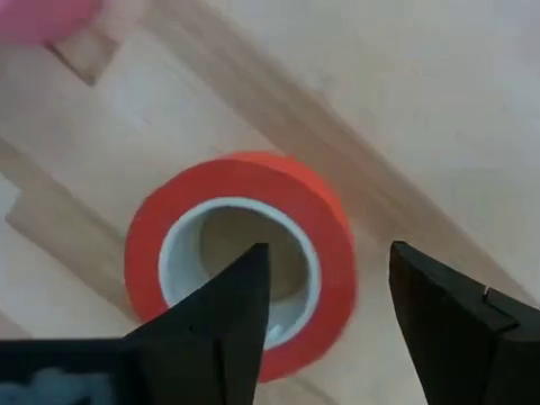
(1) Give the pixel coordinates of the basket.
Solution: I can't find the basket in this picture.
